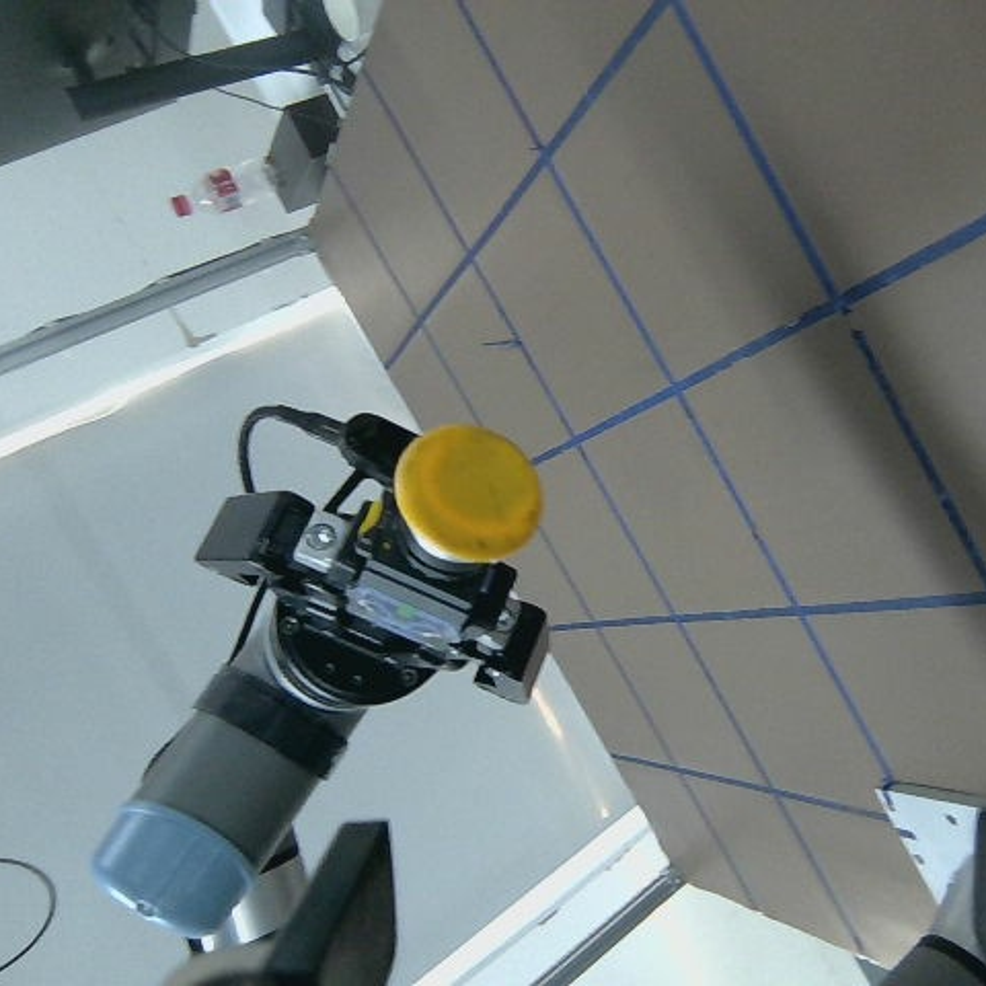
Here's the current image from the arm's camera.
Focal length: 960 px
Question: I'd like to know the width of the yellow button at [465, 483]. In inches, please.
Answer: Approximately 1.6 inches.

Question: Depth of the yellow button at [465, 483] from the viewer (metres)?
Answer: Its depth is about 0.272 metres.

